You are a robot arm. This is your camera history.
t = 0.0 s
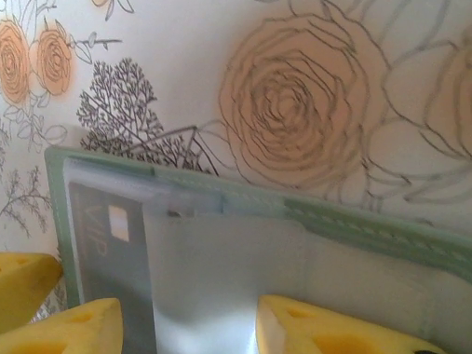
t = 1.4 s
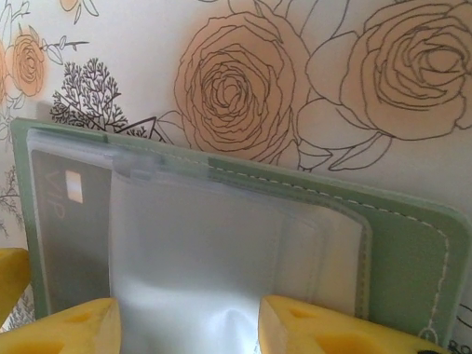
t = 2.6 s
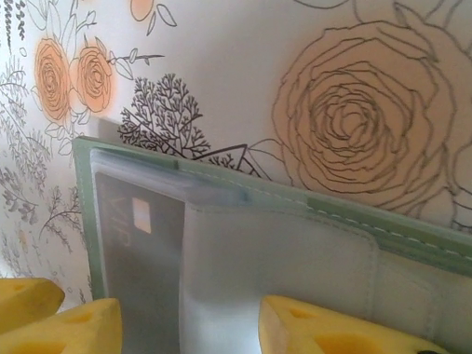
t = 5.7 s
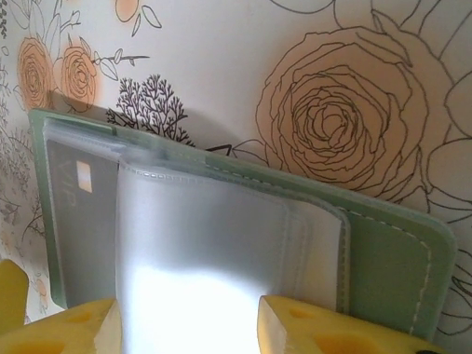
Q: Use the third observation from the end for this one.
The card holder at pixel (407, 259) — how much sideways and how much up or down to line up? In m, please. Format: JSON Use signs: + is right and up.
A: {"right_m": 0.043, "up_m": 0.026}
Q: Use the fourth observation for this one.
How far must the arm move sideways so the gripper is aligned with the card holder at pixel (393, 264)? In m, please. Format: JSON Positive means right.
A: {"right_m": 0.041}
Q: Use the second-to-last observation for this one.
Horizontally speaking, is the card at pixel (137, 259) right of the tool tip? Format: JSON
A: {"answer": false}
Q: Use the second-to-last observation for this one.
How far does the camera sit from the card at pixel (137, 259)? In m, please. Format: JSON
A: {"answer_m": 0.122}
